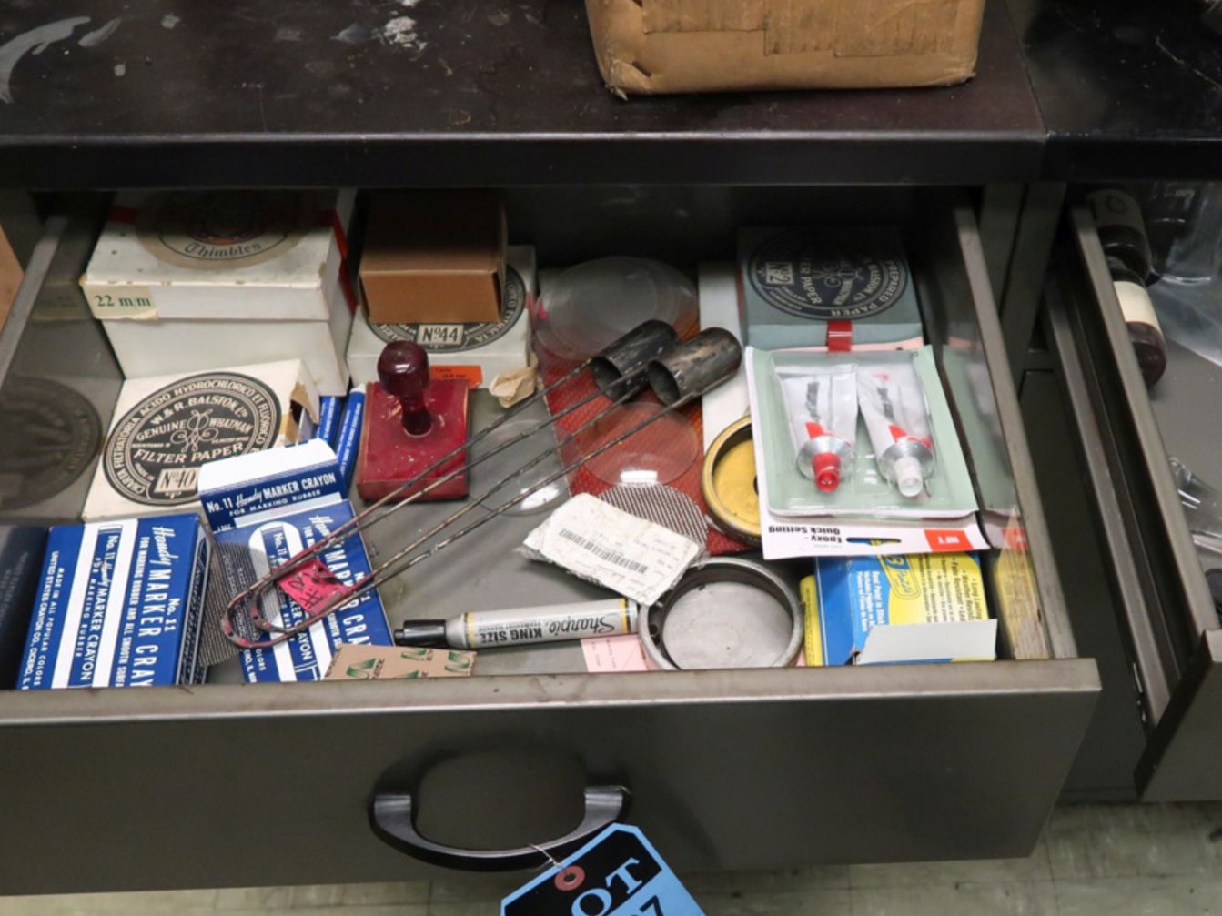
The distance from the camera to the sharpie marker near (522, 626) is 34 inches.
Of the spot at pixel (371, 484) and the spot at pixel (146, 782), the more distant from the viewpoint is the spot at pixel (371, 484).
In camera coordinates, the blue marker crayon box near (277, 533) has a depth of 34 inches.
In the real scene, the spot at pixel (214, 814) and the blue marker crayon box near (277, 533) are separated by 7 inches, point to point.
Seen from the camera, the metal tongs near (613, 383) lies at a depth of 37 inches.
Along the camera's viewing axis, the spot at pixel (75, 216) is 35 inches out.
The spot at pixel (214, 814) appears at a camera distance of 30 inches.
